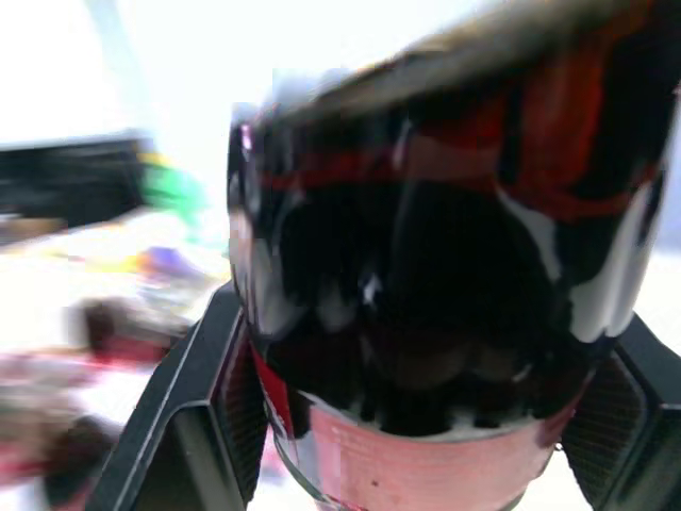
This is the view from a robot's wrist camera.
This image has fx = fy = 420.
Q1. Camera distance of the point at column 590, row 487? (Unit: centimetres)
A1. Roughly 6.3 cm from the viewpoint.

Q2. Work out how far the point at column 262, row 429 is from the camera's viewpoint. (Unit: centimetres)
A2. Roughly 7.0 cm.

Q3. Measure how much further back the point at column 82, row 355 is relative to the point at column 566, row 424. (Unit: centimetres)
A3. Around 21.9 cm, I think.

